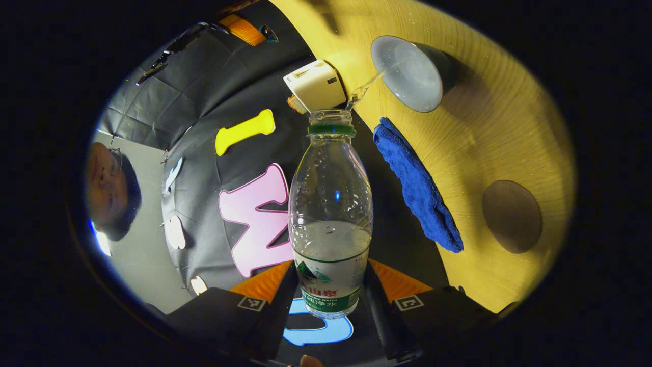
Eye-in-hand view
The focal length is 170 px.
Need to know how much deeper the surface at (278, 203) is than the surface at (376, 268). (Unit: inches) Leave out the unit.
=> 12.9
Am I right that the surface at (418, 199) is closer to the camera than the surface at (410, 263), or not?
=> Yes
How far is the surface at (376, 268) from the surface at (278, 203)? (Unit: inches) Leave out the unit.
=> 14.7
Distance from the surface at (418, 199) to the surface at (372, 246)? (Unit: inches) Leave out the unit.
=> 7.1
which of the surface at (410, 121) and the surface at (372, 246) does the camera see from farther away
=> surface at (372, 246)
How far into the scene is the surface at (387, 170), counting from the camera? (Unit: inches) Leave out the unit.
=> 16.5
